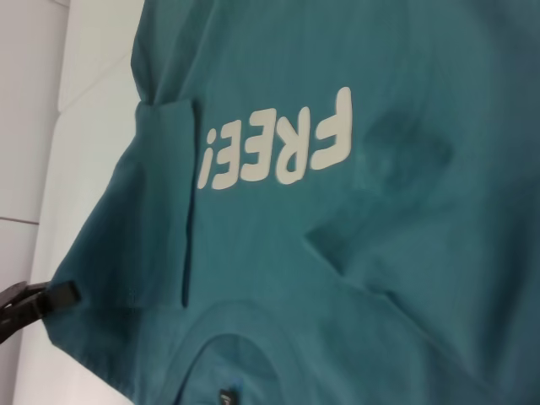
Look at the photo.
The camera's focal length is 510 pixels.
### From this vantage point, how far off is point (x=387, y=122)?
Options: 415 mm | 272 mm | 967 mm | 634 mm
272 mm

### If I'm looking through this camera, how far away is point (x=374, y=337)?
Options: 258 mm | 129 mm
258 mm

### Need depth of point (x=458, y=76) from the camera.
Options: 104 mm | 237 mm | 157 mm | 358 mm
237 mm

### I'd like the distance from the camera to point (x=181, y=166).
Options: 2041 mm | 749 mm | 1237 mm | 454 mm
454 mm

